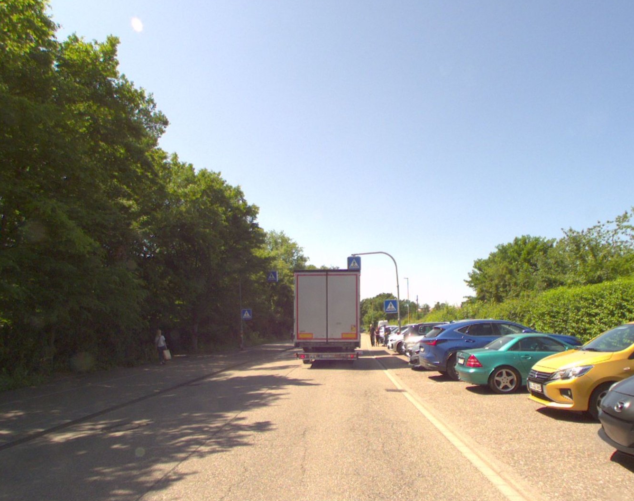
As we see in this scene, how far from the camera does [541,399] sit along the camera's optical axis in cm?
711

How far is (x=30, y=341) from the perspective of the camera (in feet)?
46.5

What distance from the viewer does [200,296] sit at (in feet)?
105

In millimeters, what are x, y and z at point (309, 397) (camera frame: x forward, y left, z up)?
(9778, 170, -3213)

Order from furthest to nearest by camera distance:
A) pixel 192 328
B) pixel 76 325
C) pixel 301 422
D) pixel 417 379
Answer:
pixel 192 328 > pixel 76 325 > pixel 417 379 > pixel 301 422

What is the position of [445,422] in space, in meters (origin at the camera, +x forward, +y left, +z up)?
(7.04, -2.08, -2.73)

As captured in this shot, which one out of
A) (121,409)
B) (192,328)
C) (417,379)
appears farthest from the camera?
(192,328)

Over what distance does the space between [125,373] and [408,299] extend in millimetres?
53593

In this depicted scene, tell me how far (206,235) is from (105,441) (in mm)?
20501

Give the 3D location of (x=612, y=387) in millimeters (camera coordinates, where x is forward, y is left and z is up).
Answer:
(4816, -3208, -1473)

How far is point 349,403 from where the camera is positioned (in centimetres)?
904

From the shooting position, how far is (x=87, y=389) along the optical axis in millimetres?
11920

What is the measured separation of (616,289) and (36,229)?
17.5 meters

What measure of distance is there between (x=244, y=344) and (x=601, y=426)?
35493 mm

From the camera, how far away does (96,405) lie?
31.5ft

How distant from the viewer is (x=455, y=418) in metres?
7.39

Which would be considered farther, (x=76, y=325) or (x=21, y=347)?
(x=76, y=325)

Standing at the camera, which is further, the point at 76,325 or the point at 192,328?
the point at 192,328

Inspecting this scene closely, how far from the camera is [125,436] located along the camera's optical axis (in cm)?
645

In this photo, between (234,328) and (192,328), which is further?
(234,328)

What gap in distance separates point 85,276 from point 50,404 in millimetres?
8488

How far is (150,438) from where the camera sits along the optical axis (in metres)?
6.33

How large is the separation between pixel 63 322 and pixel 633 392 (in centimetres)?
1596
